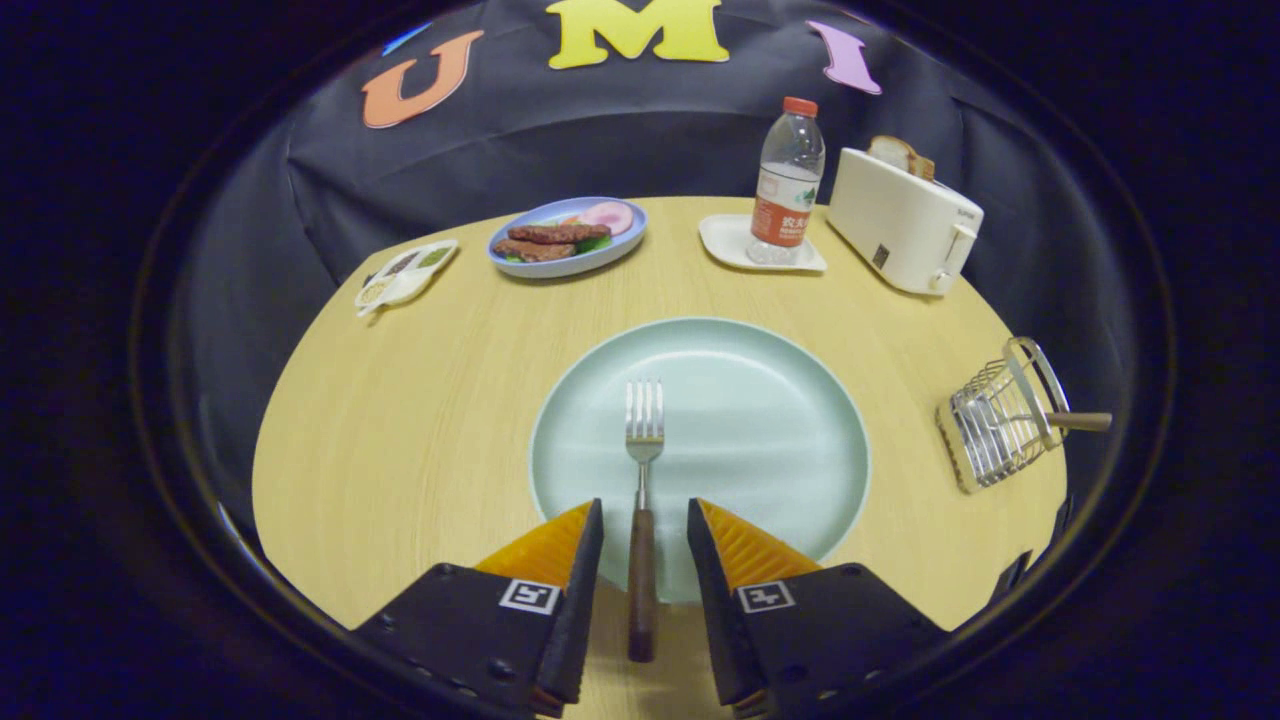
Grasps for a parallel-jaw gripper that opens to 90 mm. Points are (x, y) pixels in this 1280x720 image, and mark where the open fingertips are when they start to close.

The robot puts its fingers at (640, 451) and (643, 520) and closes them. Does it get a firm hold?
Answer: No

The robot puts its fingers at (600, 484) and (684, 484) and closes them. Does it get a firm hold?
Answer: Yes

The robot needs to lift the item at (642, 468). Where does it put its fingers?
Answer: [[618, 485], [666, 486]]

